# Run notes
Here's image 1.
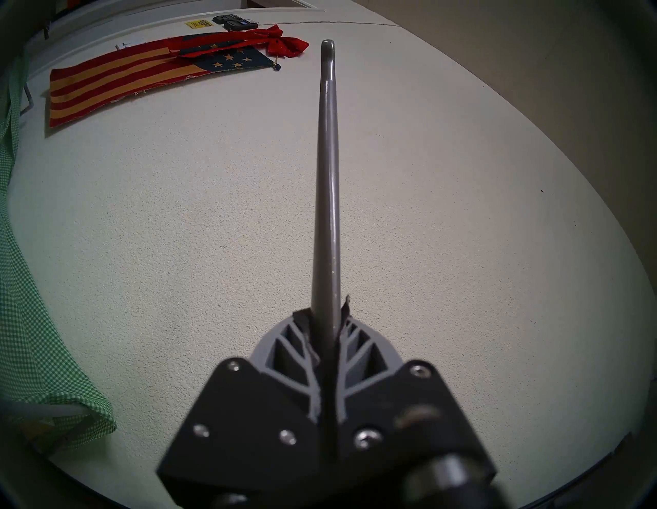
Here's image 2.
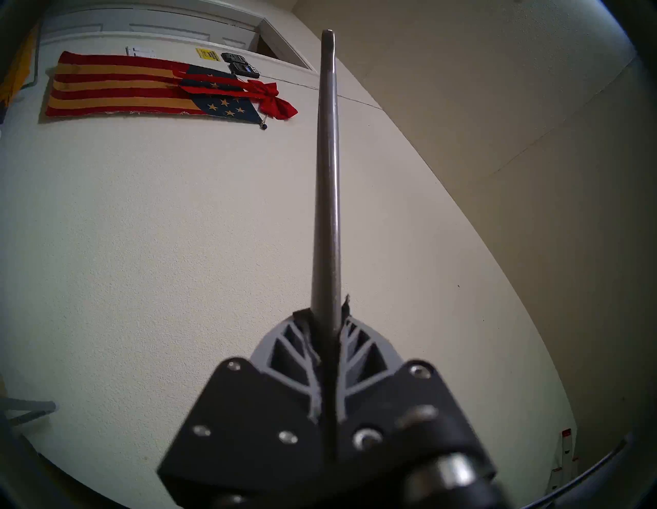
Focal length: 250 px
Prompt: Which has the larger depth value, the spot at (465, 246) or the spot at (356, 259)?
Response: the spot at (465, 246)

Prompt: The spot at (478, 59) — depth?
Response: 141.4 cm

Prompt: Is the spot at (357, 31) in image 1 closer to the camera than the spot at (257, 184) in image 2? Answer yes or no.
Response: no

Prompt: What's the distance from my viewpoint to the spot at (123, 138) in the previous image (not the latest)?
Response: 50.7 cm

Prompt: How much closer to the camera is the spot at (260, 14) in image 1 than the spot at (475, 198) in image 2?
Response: 63.7 cm

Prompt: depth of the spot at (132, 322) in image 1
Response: 34.9 cm

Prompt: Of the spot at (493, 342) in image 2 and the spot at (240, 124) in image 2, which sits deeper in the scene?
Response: the spot at (493, 342) in image 2

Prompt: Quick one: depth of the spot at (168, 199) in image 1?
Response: 46.6 cm

